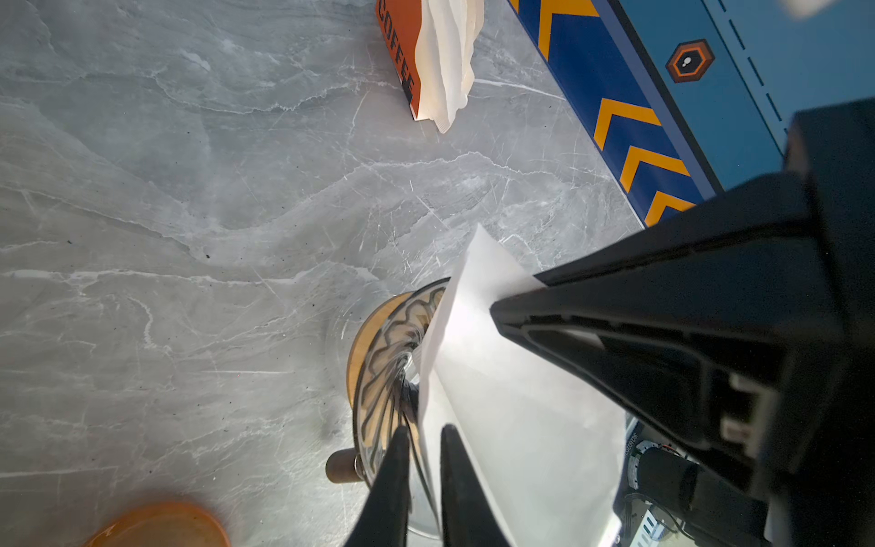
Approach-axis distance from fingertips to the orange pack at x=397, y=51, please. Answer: approximately 12.9 in
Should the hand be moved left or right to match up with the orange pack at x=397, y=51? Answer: left
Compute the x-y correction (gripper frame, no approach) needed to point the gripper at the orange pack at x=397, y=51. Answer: left 1.0 in and up 5.3 in
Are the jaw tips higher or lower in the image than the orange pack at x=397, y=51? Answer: lower
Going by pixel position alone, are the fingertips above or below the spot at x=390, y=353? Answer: below
